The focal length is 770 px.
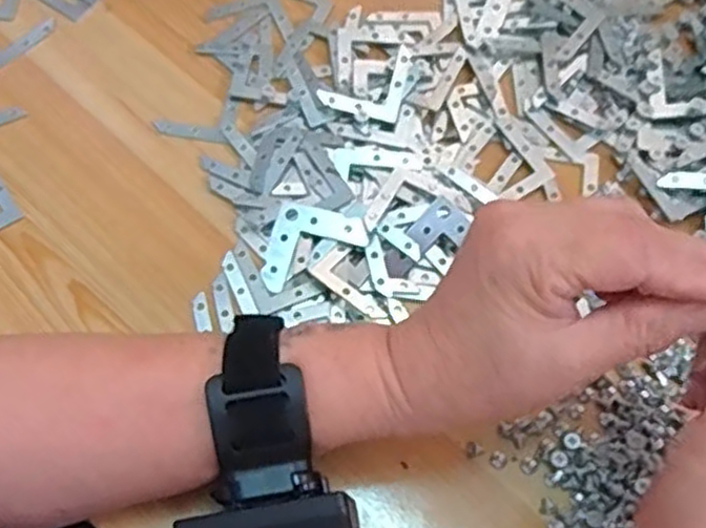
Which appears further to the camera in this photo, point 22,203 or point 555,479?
point 22,203

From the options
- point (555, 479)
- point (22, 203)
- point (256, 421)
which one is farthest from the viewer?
point (22, 203)

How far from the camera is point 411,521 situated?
0.324 meters

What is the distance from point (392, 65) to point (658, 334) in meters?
0.216

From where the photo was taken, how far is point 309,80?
42.3 centimetres

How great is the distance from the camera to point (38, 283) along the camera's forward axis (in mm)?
362

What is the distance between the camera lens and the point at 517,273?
25.1 cm

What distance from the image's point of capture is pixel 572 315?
262 millimetres

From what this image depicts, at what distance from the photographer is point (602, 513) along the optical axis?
1.083 ft

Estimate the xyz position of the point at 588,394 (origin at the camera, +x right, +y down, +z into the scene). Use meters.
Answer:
(0.106, 0.060, 0.358)

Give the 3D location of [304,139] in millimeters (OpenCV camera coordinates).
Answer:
(-26, -63, 403)

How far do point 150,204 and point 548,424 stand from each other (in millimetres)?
218

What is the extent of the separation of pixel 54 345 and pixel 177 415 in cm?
5.7

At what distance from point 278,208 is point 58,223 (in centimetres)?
11.0

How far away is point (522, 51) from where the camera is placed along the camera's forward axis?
0.445 meters

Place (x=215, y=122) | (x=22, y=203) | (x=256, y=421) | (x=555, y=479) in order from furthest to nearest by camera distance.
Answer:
(x=215, y=122) > (x=22, y=203) > (x=555, y=479) > (x=256, y=421)

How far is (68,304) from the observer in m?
0.359

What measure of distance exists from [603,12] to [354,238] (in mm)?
205

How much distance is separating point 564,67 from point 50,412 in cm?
32.2

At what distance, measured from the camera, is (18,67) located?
0.418m

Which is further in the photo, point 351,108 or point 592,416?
point 351,108

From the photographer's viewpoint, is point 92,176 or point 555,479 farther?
point 92,176

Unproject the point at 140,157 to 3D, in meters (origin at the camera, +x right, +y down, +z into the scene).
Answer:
(-0.111, -0.055, 0.396)
